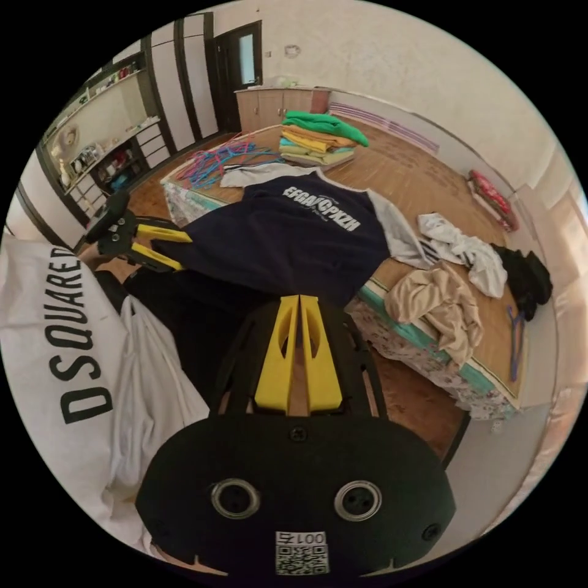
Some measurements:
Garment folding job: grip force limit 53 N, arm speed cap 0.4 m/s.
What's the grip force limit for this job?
The grip force limit is 53 N.
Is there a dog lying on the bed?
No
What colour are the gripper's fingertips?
Yellow
please estimate depth for point (x=332, y=172)
(in millimetres) A rough figure will do.
Around 620 millimeters
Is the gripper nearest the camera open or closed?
Closed, or very nearly
